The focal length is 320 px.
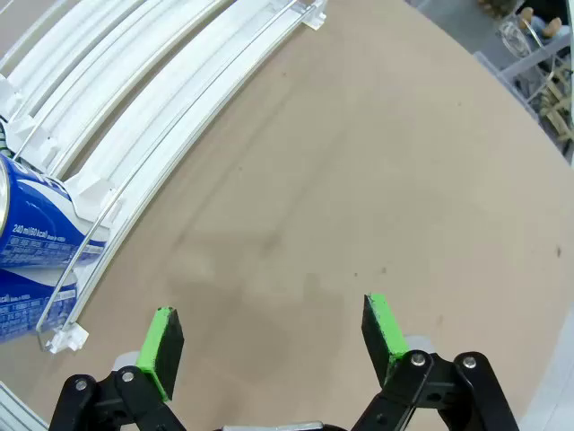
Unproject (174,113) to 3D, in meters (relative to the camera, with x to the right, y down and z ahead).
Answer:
(-0.093, -0.091, 0.242)

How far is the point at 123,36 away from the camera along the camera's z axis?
0.782ft

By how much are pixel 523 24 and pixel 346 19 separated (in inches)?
71.14

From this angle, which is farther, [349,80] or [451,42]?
[451,42]

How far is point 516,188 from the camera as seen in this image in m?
0.317

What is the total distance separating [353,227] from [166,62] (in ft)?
0.714

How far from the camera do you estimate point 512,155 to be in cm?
32.2

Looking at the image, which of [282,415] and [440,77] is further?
[440,77]

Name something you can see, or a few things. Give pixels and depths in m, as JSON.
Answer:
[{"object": "blue can", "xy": [31, 243], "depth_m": 0.118}]

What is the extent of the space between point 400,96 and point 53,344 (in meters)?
0.371

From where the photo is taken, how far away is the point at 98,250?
20.7 cm

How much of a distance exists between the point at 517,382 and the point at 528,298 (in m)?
0.105

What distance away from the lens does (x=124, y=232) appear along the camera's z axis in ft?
0.737

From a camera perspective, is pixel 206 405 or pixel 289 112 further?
pixel 289 112

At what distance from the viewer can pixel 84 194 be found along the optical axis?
197 millimetres

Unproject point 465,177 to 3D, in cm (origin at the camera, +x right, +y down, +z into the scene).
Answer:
(18.2, -5.0, 29.9)

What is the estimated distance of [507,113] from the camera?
0.330m

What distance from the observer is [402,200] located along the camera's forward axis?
279mm
